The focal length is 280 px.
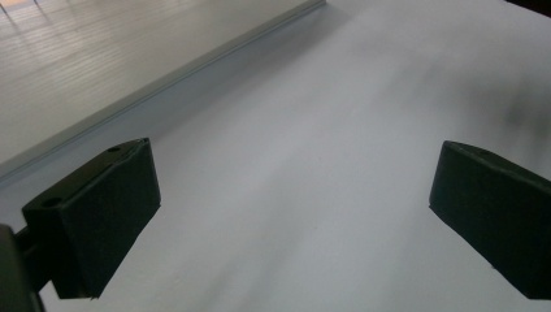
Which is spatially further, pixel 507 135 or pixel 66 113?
pixel 507 135

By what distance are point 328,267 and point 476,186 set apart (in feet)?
0.410

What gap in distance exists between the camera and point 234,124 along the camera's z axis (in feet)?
0.748

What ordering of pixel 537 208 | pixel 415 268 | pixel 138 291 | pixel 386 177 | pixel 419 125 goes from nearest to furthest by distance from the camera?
pixel 537 208 → pixel 138 291 → pixel 415 268 → pixel 386 177 → pixel 419 125

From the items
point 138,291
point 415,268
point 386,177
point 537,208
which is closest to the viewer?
point 537,208

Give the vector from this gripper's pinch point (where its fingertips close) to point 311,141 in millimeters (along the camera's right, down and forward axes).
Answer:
(19, -14, 116)

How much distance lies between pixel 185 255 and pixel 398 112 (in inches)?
8.46

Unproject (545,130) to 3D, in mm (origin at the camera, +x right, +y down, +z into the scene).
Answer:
(259, -25, 269)

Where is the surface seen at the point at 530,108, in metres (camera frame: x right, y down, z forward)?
(0.260, -0.049, 0.285)

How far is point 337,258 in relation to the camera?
6.96 inches

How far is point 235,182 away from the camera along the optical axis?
198 mm

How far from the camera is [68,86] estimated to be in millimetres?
210

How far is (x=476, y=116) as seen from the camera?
0.883 feet

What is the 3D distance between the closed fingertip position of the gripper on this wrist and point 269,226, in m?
0.085

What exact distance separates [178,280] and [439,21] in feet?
1.373

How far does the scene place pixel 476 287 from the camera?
176mm

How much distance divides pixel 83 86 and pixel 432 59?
1.118 ft

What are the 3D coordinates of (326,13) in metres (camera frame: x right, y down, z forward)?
(0.062, -0.173, 0.341)

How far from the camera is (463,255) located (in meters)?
0.187

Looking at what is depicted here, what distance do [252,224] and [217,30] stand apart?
0.191 meters

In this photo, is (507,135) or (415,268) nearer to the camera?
(415,268)

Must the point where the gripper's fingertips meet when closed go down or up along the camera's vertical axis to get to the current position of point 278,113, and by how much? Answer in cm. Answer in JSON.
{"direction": "up", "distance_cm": 3.8}

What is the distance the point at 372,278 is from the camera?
0.172 metres

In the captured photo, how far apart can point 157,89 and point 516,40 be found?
1.421 feet

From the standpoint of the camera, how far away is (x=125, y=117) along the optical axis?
0.218 meters

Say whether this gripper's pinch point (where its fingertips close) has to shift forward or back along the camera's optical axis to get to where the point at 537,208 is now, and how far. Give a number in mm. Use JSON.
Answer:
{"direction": "back", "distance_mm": 56}

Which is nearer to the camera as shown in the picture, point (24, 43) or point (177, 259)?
point (177, 259)
